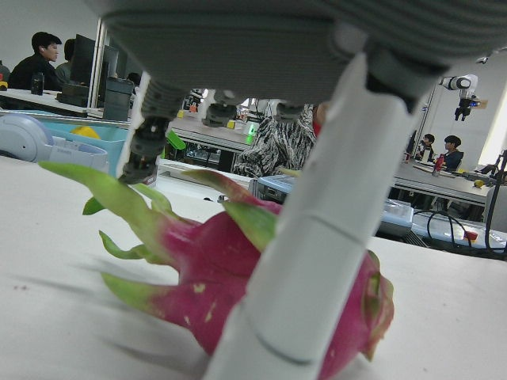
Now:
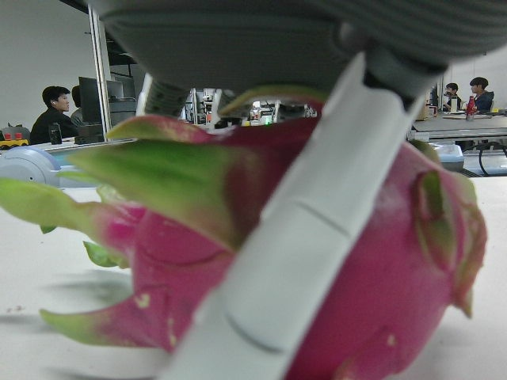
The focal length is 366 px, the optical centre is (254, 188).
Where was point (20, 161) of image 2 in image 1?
[17, 128]
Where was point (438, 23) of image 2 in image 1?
on the gripper
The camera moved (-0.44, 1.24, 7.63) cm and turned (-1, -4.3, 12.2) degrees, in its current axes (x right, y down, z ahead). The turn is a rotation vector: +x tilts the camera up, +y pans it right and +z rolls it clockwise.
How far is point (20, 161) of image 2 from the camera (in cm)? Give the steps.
Same point in image 1: (17, 128)
Lens distortion: small
Without the rotation = (17, 128) rotated by (1, 4.3, -12.2) degrees = (46, 171)
Parallax in x = 46 - 20 = 26 px
Pixels from centre = 46 - 254 = -208 px
Depth = (focal length * move right - pixels from centre * move ahead) / parallax = (366 * (-0.44) - (-208) * 7.63) / 26 = (-161.04 - (-1587.04)) / 26 = 1426 / 26 = 54.8 cm
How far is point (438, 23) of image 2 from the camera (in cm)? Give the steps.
Same point in image 1: it moves with the camera, so can't triangulate
Depth by eye ≈ 6.0 cm
